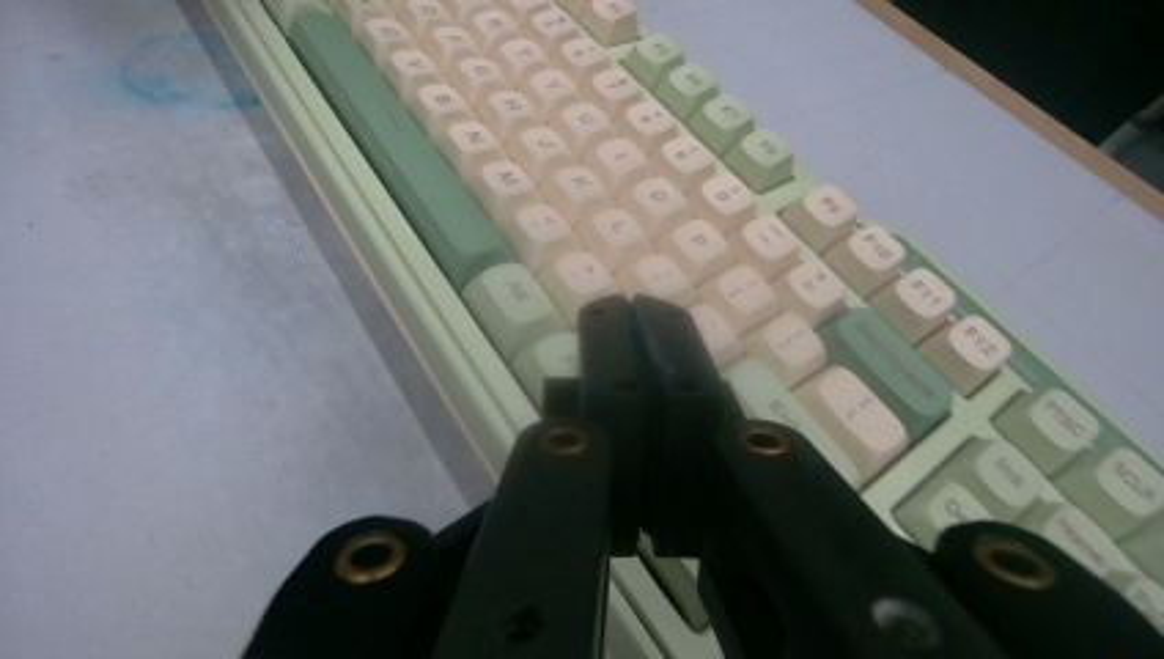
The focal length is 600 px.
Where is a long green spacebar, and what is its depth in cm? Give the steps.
Location: (462, 240)
Edge pixels: (371, 162), (418, 128)
Size in pixels = √((418 − 371)² + (162 − 128)²) = 58 px
True size ≈ 1.6 cm
Distance from the camera = focal length × true size ÷ size in pixels = 600 × 1.6 ÷ 58 = 16.6 cm
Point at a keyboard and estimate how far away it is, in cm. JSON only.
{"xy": [544, 168], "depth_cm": 17.5}
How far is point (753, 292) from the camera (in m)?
0.161
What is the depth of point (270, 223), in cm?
17.5
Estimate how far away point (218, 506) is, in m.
0.128
